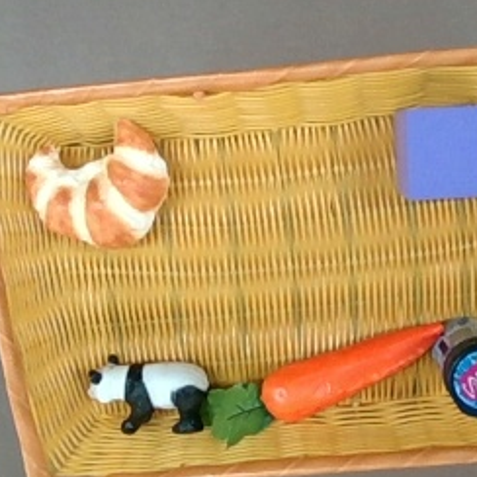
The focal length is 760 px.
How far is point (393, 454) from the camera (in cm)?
53.1
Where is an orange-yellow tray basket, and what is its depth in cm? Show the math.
Location: (0, 280)
Edge pixels: (255, 70), (296, 473)
Size in pixels = sqrt((296 - 255)^2 + (473 - 70)^2) = 405 px
Physical size ≈ 27.8 cm
Distance = focal length * physical size / size in pixels = 760 * 27.8 / 405 = 52.2 cm
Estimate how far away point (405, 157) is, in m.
0.513
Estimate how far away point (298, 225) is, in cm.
57.1
